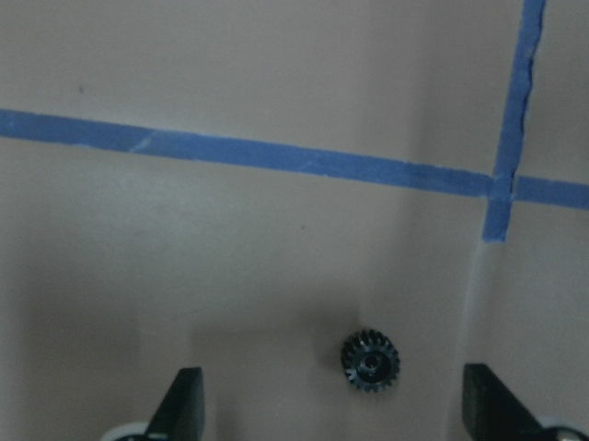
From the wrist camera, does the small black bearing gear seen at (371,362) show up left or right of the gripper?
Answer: right
